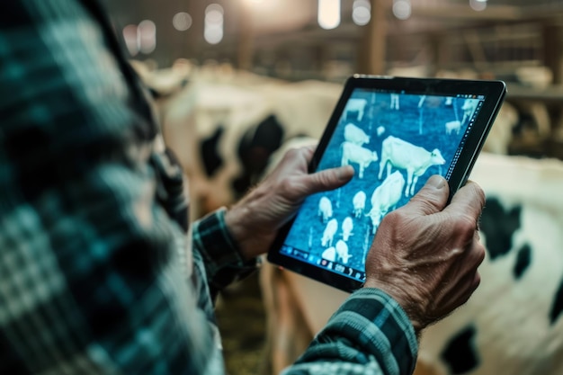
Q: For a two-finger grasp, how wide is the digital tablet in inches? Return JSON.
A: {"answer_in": 6.2}
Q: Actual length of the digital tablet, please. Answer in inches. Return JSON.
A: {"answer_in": 11.1}
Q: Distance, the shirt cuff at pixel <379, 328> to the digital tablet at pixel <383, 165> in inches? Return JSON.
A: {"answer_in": 9.8}
